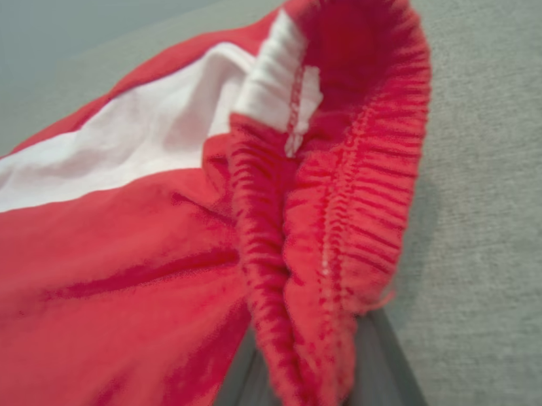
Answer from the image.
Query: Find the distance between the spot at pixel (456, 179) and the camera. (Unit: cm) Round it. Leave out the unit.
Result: 10
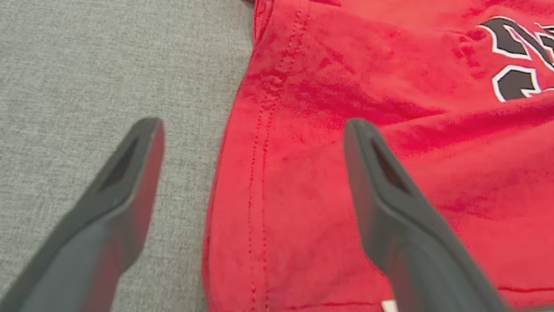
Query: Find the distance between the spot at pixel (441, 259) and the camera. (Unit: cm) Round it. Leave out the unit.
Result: 7
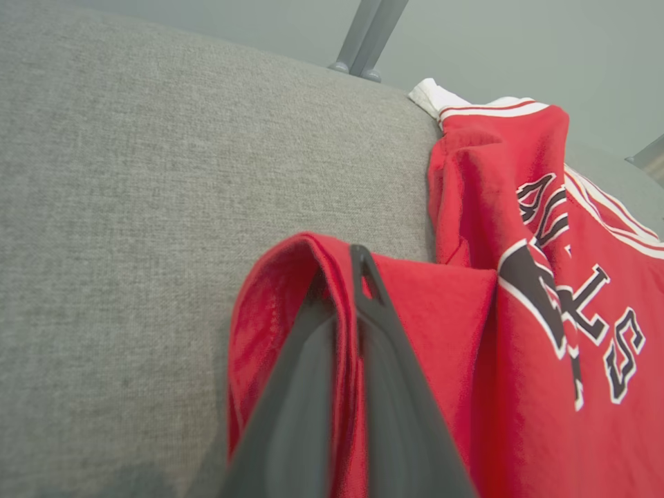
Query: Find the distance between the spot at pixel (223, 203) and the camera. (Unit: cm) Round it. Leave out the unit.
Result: 13
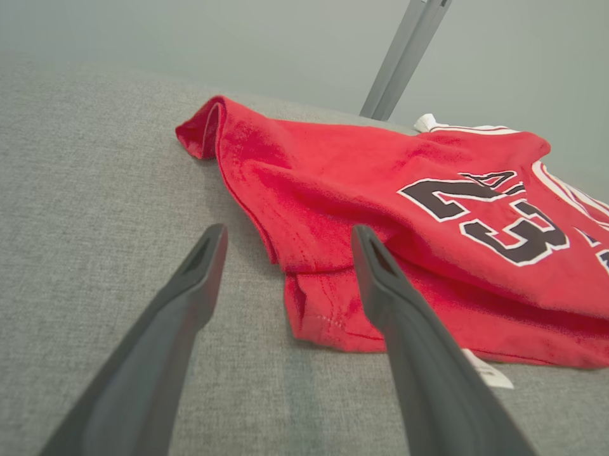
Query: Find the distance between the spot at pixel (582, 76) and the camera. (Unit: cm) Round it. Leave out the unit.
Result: 67
